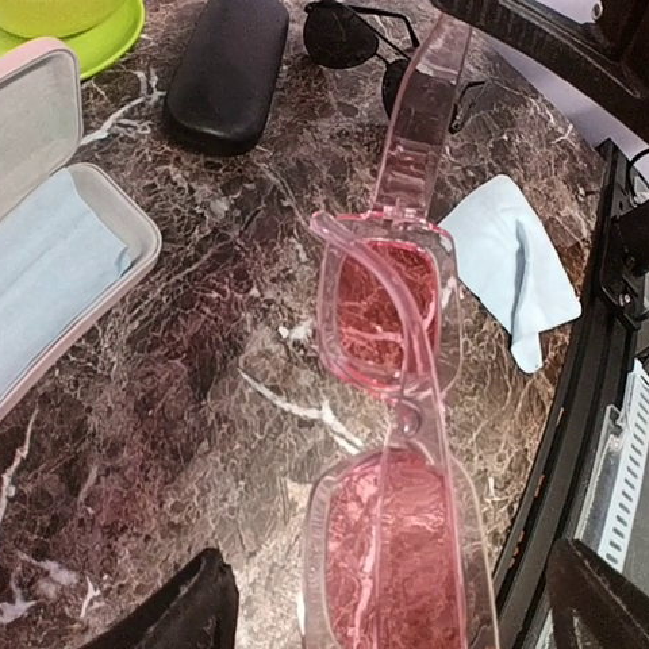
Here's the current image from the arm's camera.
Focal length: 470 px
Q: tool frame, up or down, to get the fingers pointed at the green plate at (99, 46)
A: up
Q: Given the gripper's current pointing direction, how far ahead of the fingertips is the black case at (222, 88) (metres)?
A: 0.191 metres
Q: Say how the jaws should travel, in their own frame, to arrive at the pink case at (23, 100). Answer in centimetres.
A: 14.6 centimetres left, 11.6 centimetres up, 9.2 centimetres forward
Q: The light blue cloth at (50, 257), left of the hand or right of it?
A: left
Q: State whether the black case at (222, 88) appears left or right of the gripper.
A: left
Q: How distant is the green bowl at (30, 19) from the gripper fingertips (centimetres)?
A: 30.8 centimetres
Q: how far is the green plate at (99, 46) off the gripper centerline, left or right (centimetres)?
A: 17.8 centimetres left
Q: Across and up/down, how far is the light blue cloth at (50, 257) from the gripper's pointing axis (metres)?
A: 0.154 metres left, 0.046 metres up
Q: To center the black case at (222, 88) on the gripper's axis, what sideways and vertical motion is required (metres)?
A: 0.091 metres left, 0.116 metres up
